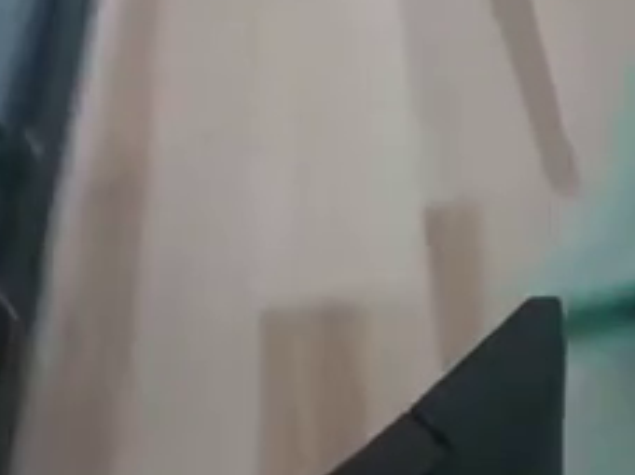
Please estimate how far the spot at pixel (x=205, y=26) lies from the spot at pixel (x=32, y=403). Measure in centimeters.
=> About 13.0 cm.
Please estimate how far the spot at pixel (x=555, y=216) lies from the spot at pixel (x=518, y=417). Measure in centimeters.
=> About 17.7 cm.
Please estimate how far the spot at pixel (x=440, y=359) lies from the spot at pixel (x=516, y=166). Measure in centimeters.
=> About 6.3 cm.
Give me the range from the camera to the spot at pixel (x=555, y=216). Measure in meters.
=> Approximately 0.242 m.
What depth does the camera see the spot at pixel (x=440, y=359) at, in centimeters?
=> Estimated at 22.4 cm.
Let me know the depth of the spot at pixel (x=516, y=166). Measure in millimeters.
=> Looks like 254 mm.
